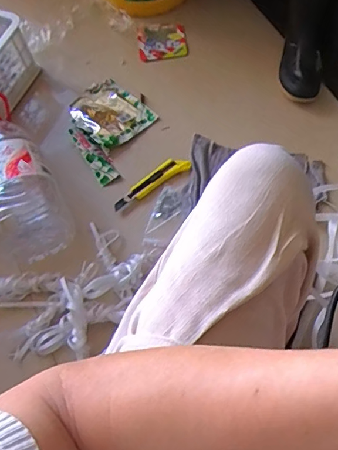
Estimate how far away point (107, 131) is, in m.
1.05
